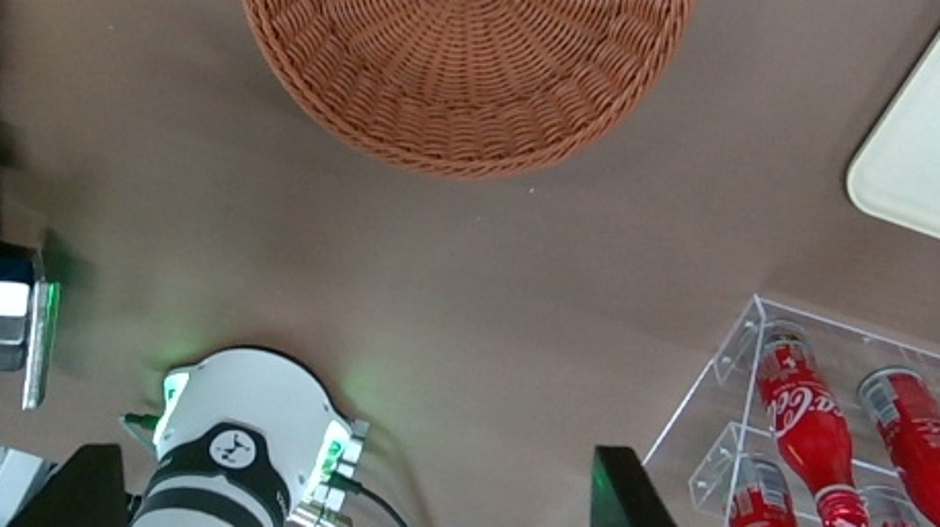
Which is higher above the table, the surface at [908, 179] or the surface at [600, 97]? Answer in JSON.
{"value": "surface at [600, 97]"}
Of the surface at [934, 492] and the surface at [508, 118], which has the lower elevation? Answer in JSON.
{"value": "surface at [508, 118]"}
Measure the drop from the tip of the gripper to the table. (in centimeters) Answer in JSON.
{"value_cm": 44.7}
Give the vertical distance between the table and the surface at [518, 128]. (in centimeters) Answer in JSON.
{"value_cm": 3.2}
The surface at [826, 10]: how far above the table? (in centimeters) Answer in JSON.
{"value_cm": 0.0}
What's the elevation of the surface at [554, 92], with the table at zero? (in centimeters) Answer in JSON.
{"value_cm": 1.9}
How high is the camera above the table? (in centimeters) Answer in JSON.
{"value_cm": 56.2}
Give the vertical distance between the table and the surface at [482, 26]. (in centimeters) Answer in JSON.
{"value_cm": 1.5}
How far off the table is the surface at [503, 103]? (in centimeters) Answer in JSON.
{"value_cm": 1.5}
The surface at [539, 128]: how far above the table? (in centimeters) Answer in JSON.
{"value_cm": 3.7}
